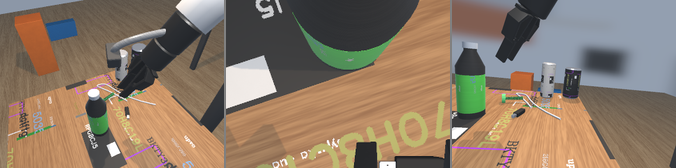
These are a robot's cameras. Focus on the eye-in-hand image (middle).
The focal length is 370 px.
Between the surface at (x=431, y=157) and the bottle near (x=352, y=5), what's closest to the camera?
Answer:
The bottle near (x=352, y=5).
Depth to the plug near (x=413, y=166), please. I need it in cm.
Answer:
26.2 centimetres.
Can you tell how far the surface at (x=309, y=97) is from the camera, in cm?
Answer:
27.7 centimetres.
distance camera the surface at (x=271, y=87)
I need it in cm.
Answer:
27.7 centimetres.
Report the depth value at the surface at (x=380, y=142). I need it in cm.
Answer:
27.5 centimetres.
Is the surface at (x=414, y=70) in excess of 60 centimetres from the lens?
Answer:
No.
Taking depth into account, what's the distance between the plug near (x=413, y=166) and the bottle near (x=352, y=5), in cm?
Answer:
16.4 centimetres.
